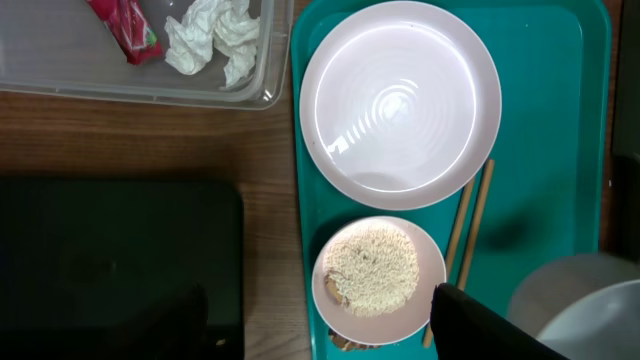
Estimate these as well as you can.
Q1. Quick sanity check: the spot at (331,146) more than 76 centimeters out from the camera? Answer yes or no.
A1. no

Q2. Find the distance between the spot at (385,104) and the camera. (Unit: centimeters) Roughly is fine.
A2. 31 centimeters

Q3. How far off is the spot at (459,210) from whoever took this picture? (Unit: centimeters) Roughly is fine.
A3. 33 centimeters

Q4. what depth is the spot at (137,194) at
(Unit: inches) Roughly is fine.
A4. 12 inches

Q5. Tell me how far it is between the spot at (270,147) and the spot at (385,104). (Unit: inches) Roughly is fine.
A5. 5 inches

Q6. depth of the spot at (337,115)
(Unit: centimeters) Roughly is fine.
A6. 30 centimeters

